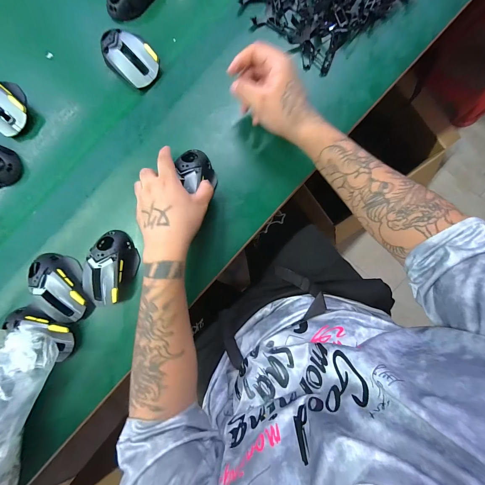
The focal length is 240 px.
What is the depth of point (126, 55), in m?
0.385
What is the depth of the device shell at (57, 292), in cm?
39.4
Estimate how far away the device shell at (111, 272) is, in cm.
38.8
